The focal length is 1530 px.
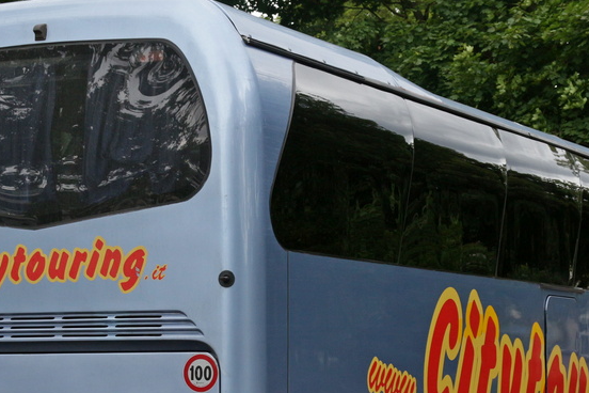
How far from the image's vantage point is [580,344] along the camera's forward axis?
12.1m

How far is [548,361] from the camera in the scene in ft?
37.6

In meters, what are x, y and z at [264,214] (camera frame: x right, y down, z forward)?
(-0.16, 0.09, 7.80)

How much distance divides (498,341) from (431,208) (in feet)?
4.72

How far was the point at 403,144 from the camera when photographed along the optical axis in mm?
9383

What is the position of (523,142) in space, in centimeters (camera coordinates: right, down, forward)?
(171, -40, 1148)

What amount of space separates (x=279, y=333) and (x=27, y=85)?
1.94 meters

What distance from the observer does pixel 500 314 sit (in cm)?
1059

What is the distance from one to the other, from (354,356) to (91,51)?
87.8 inches

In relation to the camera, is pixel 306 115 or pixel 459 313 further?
pixel 459 313

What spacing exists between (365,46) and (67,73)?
89.8 ft

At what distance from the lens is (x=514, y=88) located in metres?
31.4

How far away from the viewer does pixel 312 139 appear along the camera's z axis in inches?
329

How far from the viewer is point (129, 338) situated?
7.82 metres

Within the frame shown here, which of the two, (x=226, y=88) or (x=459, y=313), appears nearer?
(x=226, y=88)

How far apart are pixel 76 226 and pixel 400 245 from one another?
216cm

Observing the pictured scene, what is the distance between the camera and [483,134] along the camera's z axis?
10.7 m

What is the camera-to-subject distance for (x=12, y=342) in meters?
8.12

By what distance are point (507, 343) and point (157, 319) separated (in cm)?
369

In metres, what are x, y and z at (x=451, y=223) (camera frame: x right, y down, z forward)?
(1.02, 0.18, 9.90)

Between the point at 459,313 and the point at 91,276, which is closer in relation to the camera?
the point at 91,276
